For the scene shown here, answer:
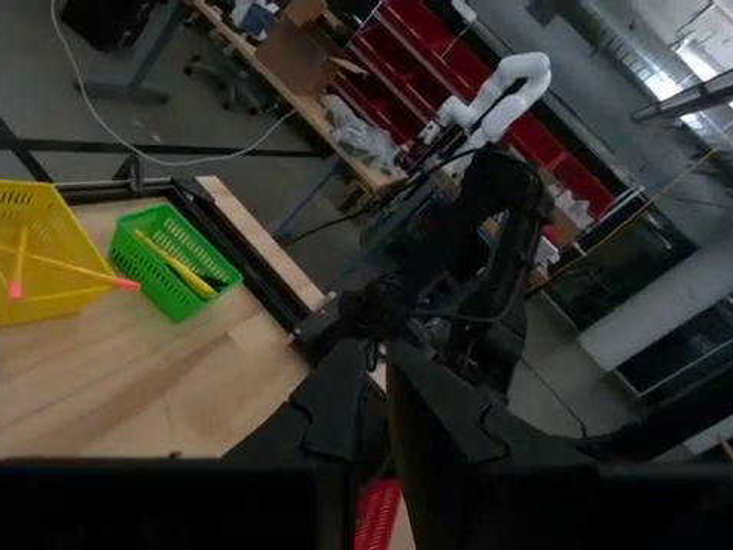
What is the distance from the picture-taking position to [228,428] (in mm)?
556

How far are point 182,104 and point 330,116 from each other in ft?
4.83

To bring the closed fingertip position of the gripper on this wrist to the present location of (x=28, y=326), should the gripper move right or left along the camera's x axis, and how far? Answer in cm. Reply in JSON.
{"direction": "left", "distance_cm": 33.0}

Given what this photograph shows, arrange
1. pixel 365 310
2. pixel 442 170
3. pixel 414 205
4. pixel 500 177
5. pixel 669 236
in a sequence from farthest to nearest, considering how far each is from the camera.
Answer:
pixel 669 236 > pixel 414 205 > pixel 442 170 > pixel 365 310 > pixel 500 177

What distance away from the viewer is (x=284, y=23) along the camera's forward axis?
2.17 meters

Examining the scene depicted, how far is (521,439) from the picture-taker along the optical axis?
2.51 inches

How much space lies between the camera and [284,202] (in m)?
3.37

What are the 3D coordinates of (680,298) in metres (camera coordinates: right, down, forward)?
(2.945, 0.225, 4.821)

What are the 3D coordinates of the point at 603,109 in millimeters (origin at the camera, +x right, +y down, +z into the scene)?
(2004, -1404, 4317)

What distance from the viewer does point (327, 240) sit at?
3255mm

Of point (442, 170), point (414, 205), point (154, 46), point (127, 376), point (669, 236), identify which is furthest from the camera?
point (669, 236)

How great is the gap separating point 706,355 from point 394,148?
423.4cm

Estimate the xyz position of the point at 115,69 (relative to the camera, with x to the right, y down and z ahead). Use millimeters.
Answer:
(-1541, -1259, 2928)

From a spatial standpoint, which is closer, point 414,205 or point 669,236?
point 414,205

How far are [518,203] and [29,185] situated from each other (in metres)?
0.55

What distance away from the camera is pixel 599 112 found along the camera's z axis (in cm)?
433.1

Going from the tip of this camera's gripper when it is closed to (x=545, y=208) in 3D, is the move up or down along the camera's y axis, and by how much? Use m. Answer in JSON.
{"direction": "up", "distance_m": 0.100}

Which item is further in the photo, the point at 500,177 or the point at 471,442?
the point at 500,177

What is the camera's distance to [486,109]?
2.25 metres

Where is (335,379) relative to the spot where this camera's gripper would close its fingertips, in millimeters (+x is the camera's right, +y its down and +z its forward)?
(-8, -3, -28)

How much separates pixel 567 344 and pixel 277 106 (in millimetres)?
3874

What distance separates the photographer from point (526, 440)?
0.06 m

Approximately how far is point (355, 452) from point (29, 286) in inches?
21.18

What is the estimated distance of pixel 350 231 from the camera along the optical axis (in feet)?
12.19

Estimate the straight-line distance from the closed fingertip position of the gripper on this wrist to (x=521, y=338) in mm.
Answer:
477

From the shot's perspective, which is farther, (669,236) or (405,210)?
(669,236)

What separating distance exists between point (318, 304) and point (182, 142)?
2.41m
